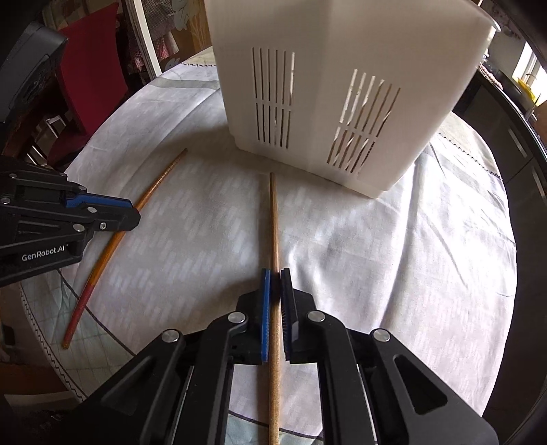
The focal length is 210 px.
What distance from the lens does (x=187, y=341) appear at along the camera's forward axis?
0.229ft

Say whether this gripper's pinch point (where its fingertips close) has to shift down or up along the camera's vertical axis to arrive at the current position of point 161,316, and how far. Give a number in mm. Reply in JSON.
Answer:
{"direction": "down", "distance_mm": 25}

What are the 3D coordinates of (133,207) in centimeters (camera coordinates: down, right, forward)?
(-1.4, -10.8, 13.8)

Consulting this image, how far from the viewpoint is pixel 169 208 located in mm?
152

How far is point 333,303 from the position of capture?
12.4cm

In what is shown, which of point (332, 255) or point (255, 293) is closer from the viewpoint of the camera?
point (255, 293)

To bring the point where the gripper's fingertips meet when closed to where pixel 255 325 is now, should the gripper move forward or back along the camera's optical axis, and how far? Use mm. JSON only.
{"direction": "back", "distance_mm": 50}

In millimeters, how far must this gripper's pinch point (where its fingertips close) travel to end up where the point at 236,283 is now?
24

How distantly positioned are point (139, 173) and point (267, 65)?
15.0cm

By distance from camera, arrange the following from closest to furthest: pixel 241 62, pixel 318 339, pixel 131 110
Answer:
pixel 318 339 < pixel 241 62 < pixel 131 110

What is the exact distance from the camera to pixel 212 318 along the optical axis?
121mm

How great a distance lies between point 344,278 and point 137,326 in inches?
5.87

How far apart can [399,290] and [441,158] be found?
17.4 centimetres

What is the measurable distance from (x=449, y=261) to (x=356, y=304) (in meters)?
0.10

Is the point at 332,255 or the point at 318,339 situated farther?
the point at 332,255

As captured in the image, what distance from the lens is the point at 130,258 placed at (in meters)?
0.14

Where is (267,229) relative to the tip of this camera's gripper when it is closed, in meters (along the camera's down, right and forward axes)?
(-0.034, -0.004, 0.015)

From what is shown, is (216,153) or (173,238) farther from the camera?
(216,153)

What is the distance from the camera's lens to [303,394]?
10.0 cm

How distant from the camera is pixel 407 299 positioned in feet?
0.40

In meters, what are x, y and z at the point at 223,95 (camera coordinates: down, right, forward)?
(-0.090, -0.033, 0.122)

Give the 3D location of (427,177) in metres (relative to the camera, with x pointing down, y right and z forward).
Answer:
(-0.049, 0.157, 0.165)

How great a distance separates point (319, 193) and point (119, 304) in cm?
17.7

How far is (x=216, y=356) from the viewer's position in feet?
0.19

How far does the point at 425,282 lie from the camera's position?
126 millimetres

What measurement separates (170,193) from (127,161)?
0.08m

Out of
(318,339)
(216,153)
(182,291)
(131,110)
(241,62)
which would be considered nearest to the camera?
(318,339)
